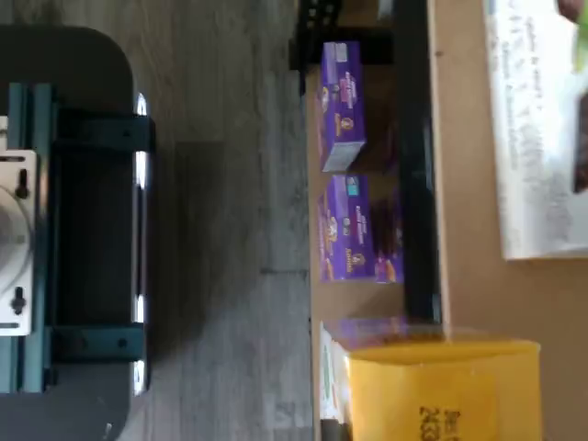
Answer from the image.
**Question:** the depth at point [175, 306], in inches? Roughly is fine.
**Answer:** Approximately 38 inches.

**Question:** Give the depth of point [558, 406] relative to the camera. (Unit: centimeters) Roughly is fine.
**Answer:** Approximately 27 centimeters.

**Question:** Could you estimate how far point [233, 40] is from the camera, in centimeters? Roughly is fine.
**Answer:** Approximately 104 centimeters.

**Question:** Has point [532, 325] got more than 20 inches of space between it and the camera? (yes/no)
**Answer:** No.

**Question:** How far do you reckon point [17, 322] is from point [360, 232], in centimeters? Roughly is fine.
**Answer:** Approximately 41 centimeters.

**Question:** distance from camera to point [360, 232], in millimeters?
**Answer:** Approximately 728 millimeters.

